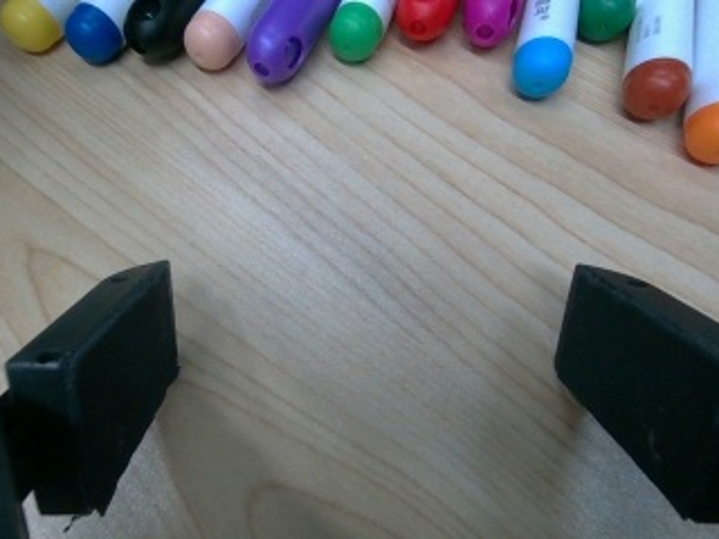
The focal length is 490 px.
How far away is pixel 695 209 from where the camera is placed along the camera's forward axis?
126 millimetres

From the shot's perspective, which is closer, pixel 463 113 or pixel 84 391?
pixel 84 391

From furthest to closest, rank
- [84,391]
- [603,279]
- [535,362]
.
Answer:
[535,362] > [603,279] > [84,391]

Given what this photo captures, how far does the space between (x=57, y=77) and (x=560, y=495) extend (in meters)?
0.16

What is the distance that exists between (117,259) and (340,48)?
0.08 meters

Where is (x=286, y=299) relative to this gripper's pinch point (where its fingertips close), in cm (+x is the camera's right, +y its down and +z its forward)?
(-1.5, 0.0, -0.5)

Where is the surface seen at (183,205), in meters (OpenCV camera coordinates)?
(-0.044, -0.016, 0.117)

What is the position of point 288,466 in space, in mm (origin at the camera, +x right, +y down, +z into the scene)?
(-14, 37, 92)

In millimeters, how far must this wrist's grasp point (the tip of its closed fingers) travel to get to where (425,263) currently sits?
18

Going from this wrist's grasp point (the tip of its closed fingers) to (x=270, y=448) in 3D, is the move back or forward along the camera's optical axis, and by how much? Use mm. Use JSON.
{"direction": "back", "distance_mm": 20}

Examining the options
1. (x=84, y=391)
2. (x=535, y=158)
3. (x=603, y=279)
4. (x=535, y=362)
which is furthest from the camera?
(x=535, y=158)

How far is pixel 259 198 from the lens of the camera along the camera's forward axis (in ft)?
0.39

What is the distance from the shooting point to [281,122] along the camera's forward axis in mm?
132

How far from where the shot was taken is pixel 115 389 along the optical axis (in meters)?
0.07

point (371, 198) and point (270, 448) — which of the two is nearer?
point (270, 448)

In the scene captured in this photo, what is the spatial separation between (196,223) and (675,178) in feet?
0.40

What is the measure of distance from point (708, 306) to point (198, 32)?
0.14 meters

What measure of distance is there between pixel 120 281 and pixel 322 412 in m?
0.05

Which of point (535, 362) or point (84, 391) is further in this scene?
point (535, 362)

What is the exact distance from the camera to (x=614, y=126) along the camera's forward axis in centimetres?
13.8

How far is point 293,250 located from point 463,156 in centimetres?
5.2

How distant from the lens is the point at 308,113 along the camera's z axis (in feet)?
0.44

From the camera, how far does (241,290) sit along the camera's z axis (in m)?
0.11

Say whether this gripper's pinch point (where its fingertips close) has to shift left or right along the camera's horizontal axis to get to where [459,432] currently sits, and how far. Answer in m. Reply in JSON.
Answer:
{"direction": "right", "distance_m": 0.020}

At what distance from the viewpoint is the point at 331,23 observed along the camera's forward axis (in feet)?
0.45

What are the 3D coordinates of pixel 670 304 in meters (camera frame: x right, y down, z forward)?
(0.045, 0.005, 0.075)

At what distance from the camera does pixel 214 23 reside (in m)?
0.13
